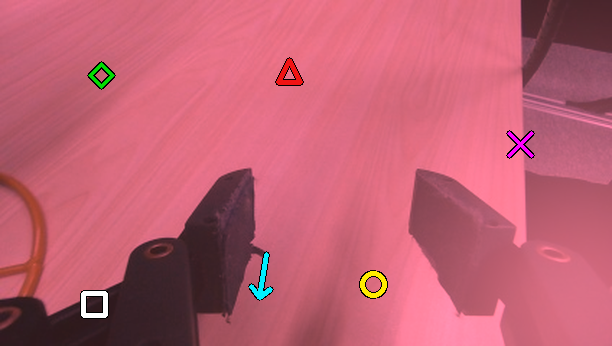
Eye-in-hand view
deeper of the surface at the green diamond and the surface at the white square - the surface at the green diamond
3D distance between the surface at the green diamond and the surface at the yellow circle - 26 cm
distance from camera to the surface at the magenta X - 21 cm
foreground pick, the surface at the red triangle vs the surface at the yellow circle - the surface at the yellow circle
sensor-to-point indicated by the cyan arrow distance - 15 cm
